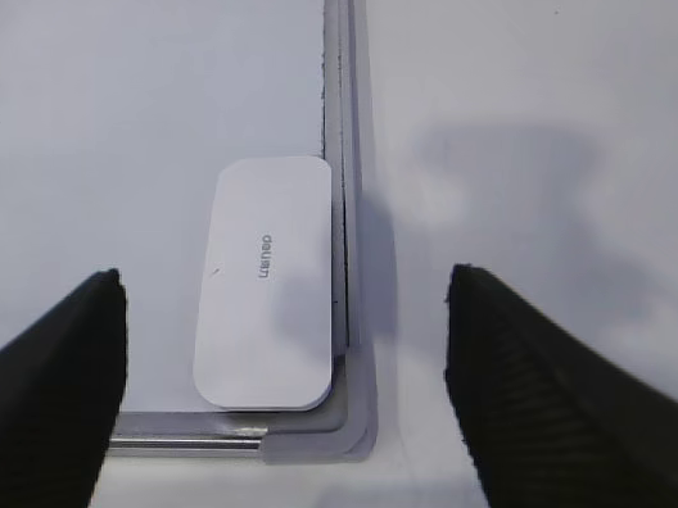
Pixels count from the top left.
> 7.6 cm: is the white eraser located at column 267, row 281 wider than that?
No.
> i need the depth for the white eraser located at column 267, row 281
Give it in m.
0.290
